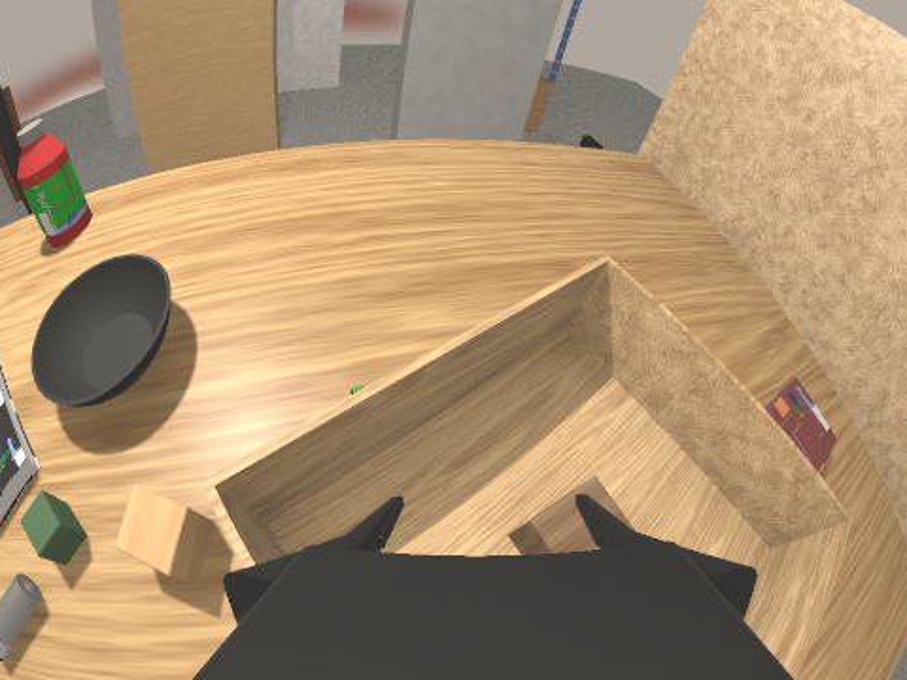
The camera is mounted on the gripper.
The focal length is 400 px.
The bin seen at (547, 441) lies to the gripper's right.
The gap between the jaw tips and the bottle seen at (65, 193) is about 444 millimetres.
To be level with the bowl seen at (102, 331), the gripper must still advance 65 millimetres.
Right now, the cube seen at (68, 520) is 235 millimetres from the gripper tips.
Compared with the jaws, point (291, 212) is off to the left.
Measured from the fingertips in the gripper frame, the block seen at (165, 535) lies 144 millimetres to the left, 31 millimetres down and 9 millimetres back.
Relative to my fingers, the bowl seen at (102, 331) is on my left.
The along-axis distance from the fingertips to the bin seen at (547, 441) works out to 102 millimetres.
